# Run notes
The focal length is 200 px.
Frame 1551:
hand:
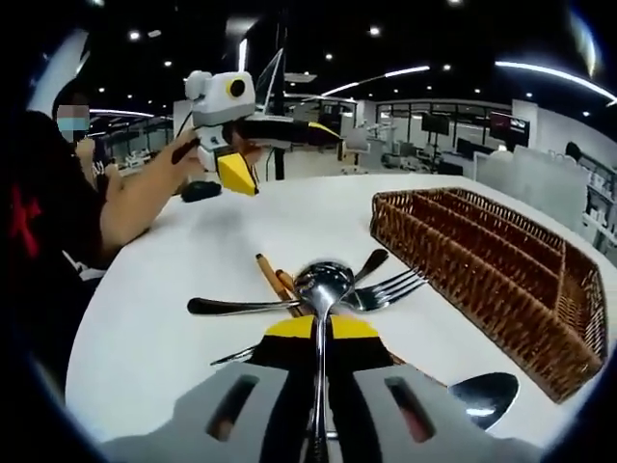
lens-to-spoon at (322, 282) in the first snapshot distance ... 14cm
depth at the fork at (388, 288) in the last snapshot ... 17cm
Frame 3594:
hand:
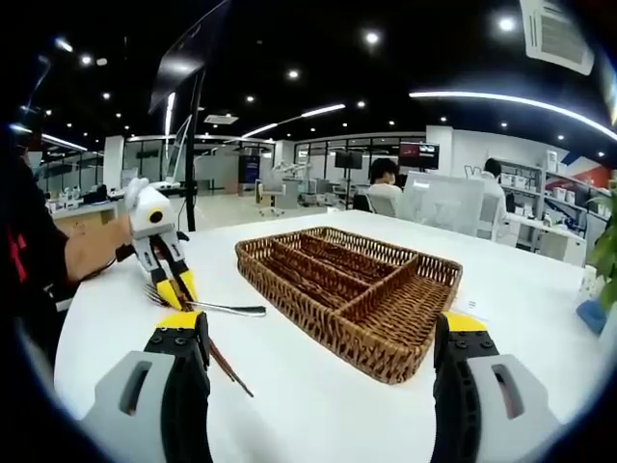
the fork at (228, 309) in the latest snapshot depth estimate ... 25cm
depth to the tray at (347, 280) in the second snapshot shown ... 28cm
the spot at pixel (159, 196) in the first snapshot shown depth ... 23cm
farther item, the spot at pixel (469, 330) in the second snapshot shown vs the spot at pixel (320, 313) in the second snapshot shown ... The spot at pixel (320, 313) in the second snapshot shown
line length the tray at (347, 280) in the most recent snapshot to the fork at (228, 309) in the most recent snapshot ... 17cm
